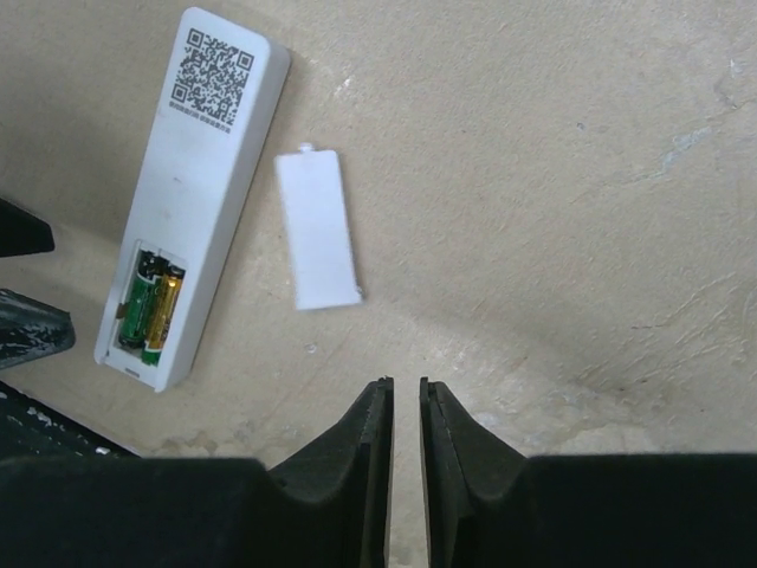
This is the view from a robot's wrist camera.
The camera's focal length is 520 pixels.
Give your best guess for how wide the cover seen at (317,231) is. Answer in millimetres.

Just about 26 mm.

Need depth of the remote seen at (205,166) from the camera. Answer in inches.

Maybe 7.4 in.

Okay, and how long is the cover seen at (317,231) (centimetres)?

Best guess, 6.6 cm.

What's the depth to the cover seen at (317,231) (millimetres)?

It's about 208 mm away.

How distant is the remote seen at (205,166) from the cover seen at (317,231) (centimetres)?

That's roughly 4.8 cm.

